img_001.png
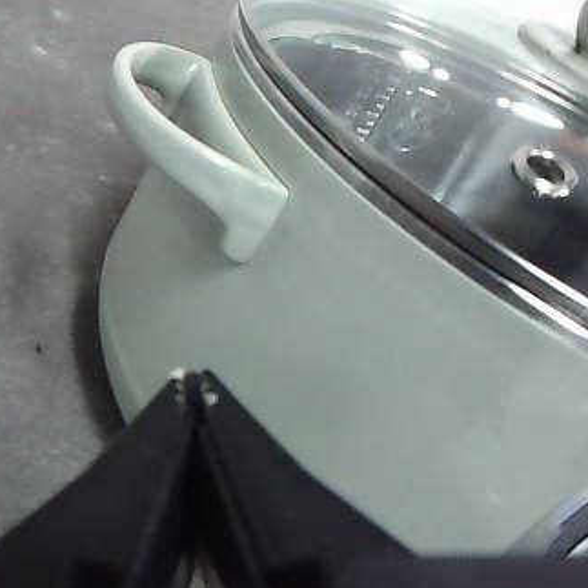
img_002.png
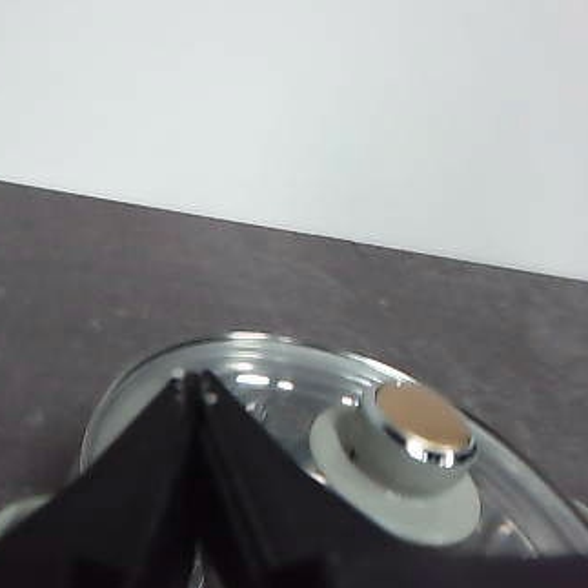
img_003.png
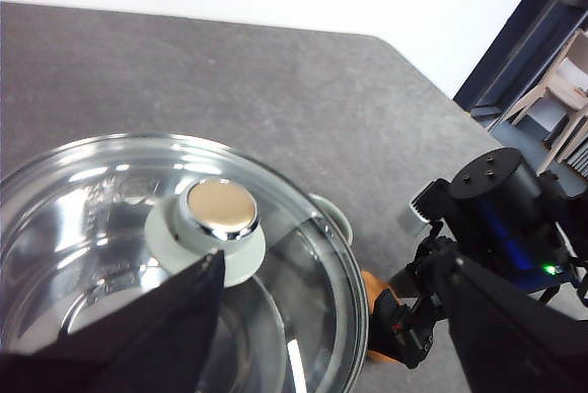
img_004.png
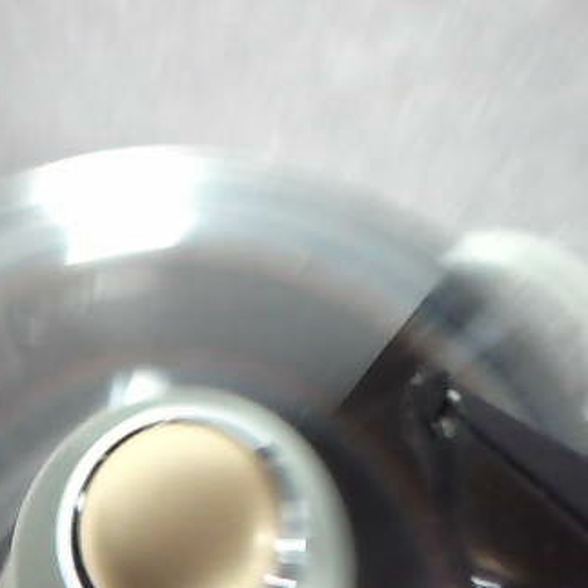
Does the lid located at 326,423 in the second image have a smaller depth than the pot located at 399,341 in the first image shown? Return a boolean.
False

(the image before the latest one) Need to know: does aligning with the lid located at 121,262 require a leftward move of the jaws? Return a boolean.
True

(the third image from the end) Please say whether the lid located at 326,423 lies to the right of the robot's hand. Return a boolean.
True

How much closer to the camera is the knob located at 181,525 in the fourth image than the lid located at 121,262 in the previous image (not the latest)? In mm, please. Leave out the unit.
180

